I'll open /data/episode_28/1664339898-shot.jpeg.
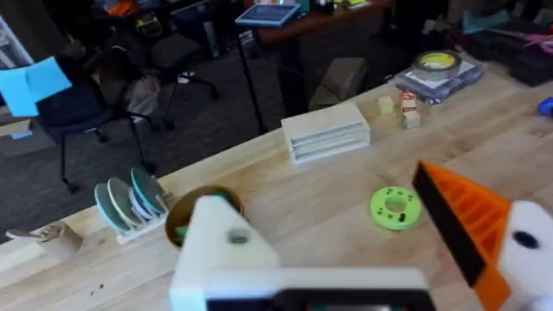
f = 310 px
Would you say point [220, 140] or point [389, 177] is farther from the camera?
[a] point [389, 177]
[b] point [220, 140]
[b] point [220, 140]
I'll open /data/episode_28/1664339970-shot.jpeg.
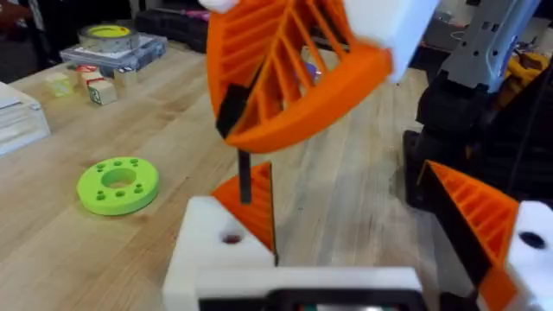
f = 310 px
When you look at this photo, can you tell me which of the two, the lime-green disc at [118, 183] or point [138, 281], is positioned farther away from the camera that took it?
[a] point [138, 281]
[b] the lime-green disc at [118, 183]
[b] the lime-green disc at [118, 183]
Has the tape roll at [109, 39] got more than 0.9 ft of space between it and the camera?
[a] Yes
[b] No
[a] Yes
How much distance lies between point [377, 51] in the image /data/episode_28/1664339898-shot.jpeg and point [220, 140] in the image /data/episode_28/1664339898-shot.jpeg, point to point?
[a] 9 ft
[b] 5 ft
[b] 5 ft
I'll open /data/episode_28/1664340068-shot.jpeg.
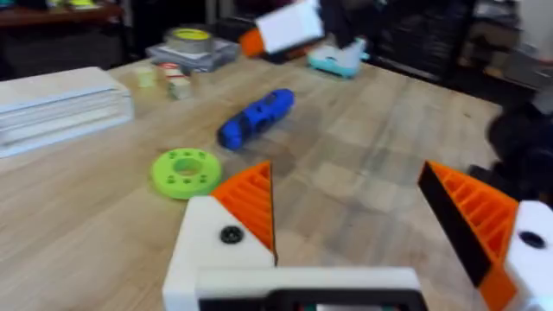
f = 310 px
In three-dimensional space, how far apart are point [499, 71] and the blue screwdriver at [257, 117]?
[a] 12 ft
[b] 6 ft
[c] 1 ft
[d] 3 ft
[b] 6 ft
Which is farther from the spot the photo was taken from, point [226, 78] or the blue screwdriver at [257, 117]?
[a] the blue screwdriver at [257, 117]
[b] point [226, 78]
[b] point [226, 78]
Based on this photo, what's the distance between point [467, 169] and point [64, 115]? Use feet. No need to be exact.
2 ft
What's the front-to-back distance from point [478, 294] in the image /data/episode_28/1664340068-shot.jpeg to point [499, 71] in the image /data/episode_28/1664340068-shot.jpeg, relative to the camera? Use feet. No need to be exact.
4 ft
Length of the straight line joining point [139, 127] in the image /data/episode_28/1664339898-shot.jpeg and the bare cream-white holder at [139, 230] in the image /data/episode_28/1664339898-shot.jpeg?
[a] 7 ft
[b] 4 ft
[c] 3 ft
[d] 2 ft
[a] 7 ft
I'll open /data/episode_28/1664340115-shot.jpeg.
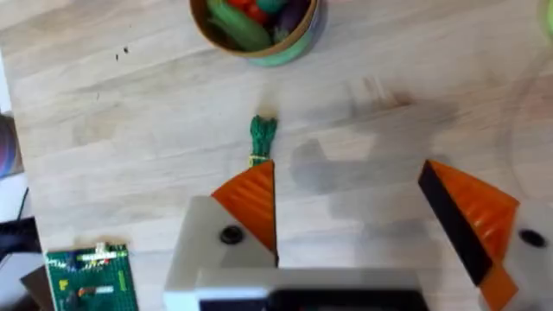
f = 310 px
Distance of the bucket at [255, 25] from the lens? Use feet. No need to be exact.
1 ft
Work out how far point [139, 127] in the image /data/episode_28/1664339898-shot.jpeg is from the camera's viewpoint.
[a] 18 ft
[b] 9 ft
[b] 9 ft
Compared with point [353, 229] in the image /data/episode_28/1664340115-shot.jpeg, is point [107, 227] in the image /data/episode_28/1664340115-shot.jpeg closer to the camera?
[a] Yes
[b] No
[b] No
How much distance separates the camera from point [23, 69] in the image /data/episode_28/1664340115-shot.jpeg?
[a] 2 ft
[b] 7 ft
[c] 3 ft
[a] 2 ft
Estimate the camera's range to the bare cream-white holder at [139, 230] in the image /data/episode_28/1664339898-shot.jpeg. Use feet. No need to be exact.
2 ft
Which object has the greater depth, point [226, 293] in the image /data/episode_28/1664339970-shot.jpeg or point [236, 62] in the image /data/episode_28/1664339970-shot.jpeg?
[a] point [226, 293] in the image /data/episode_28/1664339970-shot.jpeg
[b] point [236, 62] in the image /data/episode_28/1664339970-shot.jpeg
[b] point [236, 62] in the image /data/episode_28/1664339970-shot.jpeg
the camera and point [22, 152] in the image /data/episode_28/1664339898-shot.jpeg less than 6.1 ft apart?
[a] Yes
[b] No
[b] No
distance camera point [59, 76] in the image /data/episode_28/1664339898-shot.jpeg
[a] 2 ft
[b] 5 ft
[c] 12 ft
[b] 5 ft
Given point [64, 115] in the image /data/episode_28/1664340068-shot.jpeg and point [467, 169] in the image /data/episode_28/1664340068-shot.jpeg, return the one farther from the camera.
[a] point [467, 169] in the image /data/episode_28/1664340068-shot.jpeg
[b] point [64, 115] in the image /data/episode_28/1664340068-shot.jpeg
[a] point [467, 169] in the image /data/episode_28/1664340068-shot.jpeg
